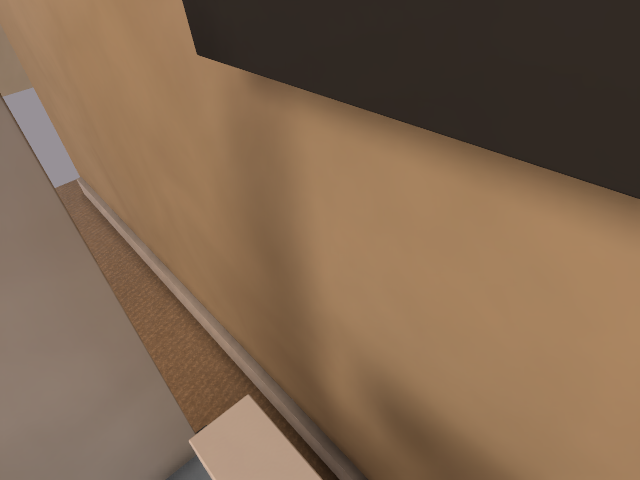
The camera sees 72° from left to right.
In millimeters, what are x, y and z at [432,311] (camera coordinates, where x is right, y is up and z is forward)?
(117, -74, 458)

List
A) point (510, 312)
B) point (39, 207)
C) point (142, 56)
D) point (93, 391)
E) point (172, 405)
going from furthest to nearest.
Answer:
point (142, 56)
point (172, 405)
point (93, 391)
point (510, 312)
point (39, 207)

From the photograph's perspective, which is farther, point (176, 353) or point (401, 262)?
point (176, 353)

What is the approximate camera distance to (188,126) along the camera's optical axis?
732 mm

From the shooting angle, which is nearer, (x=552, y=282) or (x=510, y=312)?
(x=552, y=282)

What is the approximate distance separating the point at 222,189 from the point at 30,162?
1.426 ft

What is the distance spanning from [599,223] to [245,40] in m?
0.299

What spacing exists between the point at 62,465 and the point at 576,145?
0.539 m

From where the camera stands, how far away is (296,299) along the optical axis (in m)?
0.740

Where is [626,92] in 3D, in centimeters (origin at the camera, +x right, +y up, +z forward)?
(12.3, 5.9, 17.8)

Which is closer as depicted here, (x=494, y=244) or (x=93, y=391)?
(x=494, y=244)

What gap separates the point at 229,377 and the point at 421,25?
3.927 ft

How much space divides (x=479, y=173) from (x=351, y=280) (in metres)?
0.265

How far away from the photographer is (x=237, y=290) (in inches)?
39.13

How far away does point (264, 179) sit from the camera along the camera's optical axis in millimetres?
610

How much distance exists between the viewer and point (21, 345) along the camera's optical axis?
0.376 metres

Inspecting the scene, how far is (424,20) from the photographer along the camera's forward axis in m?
0.231

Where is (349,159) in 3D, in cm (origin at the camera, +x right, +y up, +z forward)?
(2.9, 8.0, 44.0)

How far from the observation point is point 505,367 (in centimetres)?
41.3

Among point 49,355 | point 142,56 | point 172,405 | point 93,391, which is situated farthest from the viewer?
point 142,56

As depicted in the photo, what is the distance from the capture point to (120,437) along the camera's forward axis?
0.495 metres

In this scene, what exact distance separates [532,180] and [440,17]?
13.2 centimetres

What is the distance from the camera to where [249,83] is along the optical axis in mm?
516
